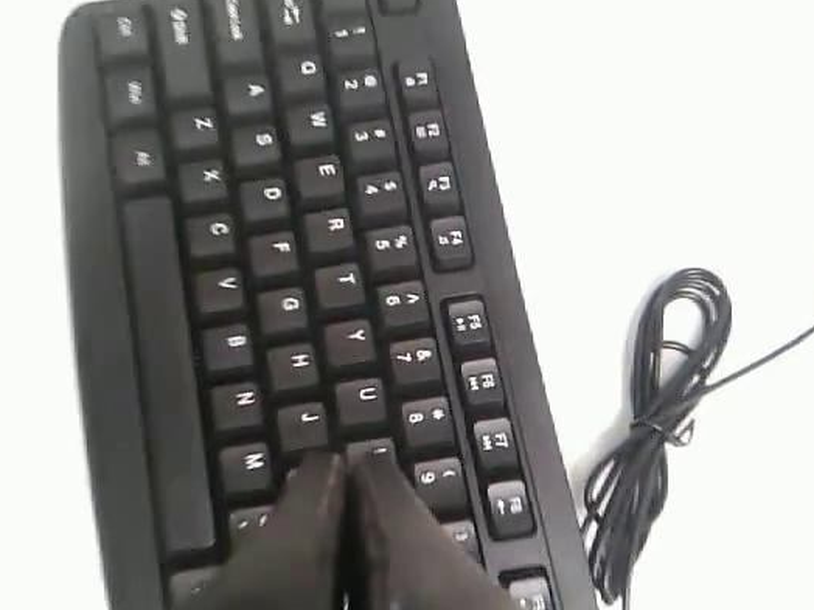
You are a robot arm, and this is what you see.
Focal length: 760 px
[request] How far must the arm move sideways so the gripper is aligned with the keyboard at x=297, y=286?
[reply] Left by 13 mm
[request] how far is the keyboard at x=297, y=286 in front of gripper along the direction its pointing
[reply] 138 mm
